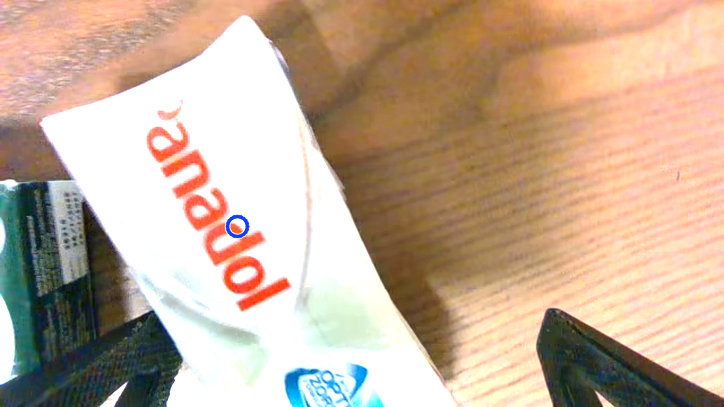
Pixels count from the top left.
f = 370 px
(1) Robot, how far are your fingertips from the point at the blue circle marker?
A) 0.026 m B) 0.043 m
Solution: B
